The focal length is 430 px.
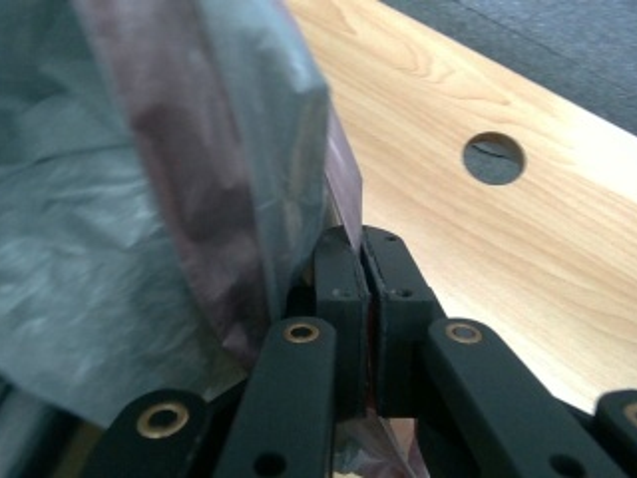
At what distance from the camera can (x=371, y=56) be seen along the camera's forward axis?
397 mm

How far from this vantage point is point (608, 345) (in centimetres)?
29.7

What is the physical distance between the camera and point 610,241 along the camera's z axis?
322mm

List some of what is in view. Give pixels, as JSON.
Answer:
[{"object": "bag", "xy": [96, 200]}]

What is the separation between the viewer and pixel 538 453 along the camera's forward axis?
48mm

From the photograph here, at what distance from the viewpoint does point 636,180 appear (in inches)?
13.32

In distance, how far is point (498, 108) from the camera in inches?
14.52

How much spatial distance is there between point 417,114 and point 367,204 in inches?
3.74

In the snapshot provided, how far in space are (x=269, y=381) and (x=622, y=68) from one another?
54.75 inches

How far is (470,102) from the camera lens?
1.223ft

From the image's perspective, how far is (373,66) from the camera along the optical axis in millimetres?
394

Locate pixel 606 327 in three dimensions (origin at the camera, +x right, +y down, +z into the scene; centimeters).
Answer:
(20.1, 6.2, 30.1)

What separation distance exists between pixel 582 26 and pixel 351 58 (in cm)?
110.5

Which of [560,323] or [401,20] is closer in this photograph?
[560,323]

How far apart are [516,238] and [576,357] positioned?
0.302 feet

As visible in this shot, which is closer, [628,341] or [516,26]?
[628,341]

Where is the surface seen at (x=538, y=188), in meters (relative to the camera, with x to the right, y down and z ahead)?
(0.174, -0.040, 0.341)
